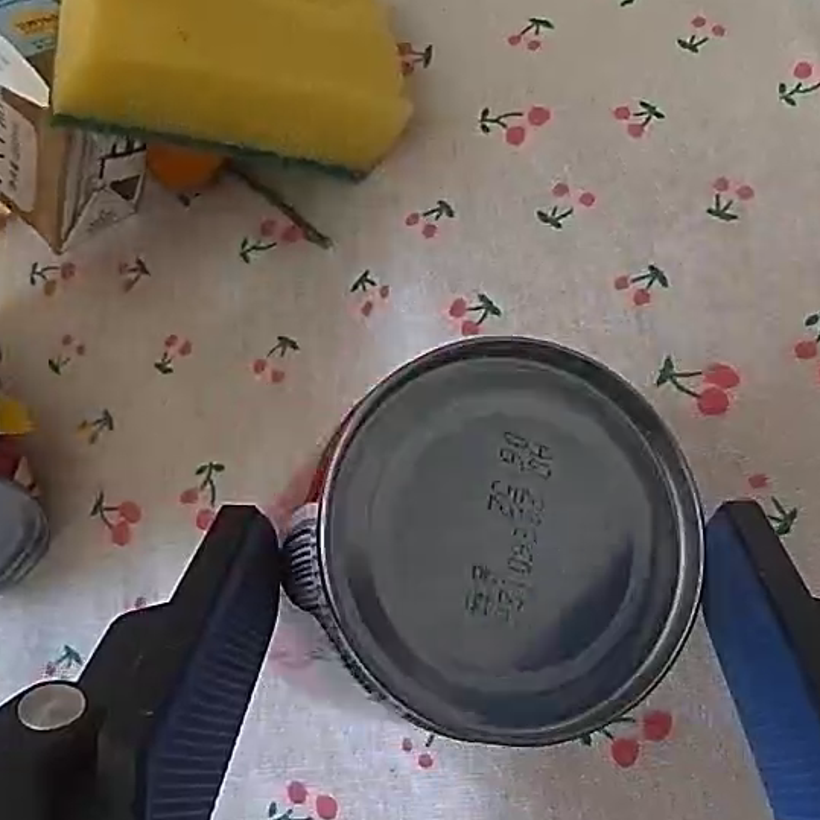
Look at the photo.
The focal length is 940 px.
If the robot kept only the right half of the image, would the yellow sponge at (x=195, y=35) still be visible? no
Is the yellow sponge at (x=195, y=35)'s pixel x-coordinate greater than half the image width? no
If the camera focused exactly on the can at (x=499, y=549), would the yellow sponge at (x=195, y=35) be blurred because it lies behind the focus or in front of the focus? behind the focus
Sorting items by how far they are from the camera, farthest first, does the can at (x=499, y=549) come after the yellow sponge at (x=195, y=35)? yes
